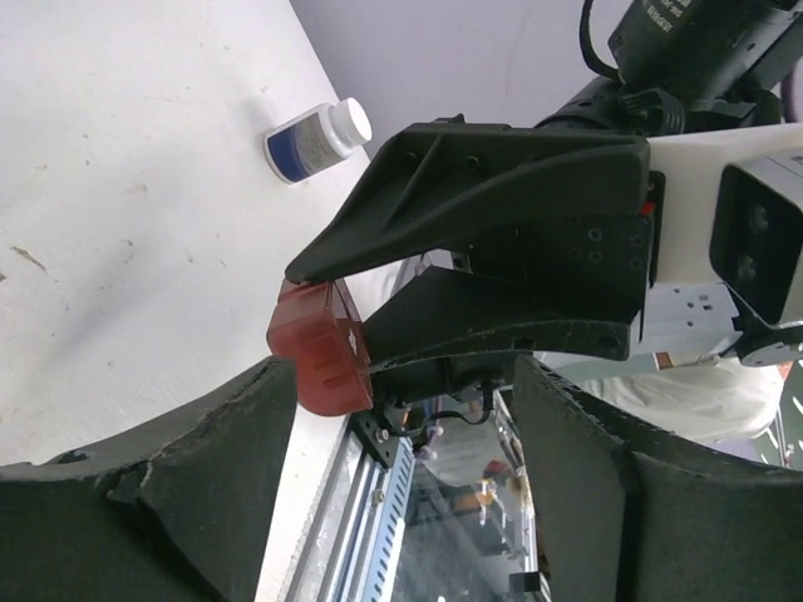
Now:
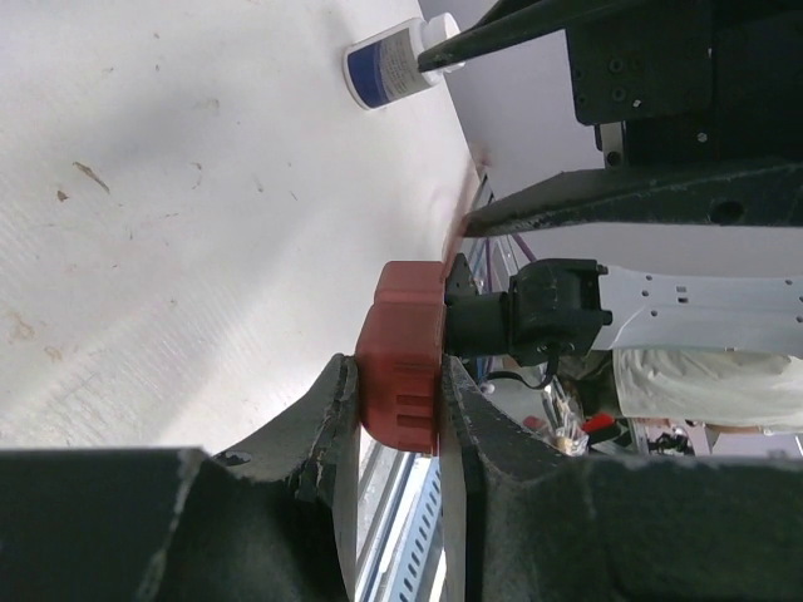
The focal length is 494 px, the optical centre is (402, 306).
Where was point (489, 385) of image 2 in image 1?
[438, 427]
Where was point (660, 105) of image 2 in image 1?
moved
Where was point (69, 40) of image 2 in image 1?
[5, 146]
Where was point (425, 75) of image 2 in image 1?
[337, 149]
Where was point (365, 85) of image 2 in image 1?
[286, 163]
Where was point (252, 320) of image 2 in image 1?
[189, 377]
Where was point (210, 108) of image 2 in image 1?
[138, 193]
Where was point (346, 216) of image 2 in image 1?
[277, 279]
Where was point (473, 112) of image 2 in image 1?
hidden
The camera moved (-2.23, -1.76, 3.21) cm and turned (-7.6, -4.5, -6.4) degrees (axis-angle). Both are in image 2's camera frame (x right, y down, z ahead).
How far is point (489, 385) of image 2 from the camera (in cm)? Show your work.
In image 1: (438, 427)
Lens distortion: small
Corrected for the turn = (438, 427) rotated by (7.6, 4.5, 6.4) degrees = (466, 365)
Disparity in x = 466 - 489 = -23 px
Pixels from centre = 466 - 402 = 64 px
Depth = (focal length * move right - pixels from centre * move ahead) / disparity = (494 * (-2.23) - 64 * 3.21) / (-23) = (-1101.62 - 205.44) / (-23) = -1307.06 / (-23) = 56.8 cm
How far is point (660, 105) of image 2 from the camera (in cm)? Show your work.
In image 1: it moved, so can't triangulate
Estimated depth: about 16.9 cm
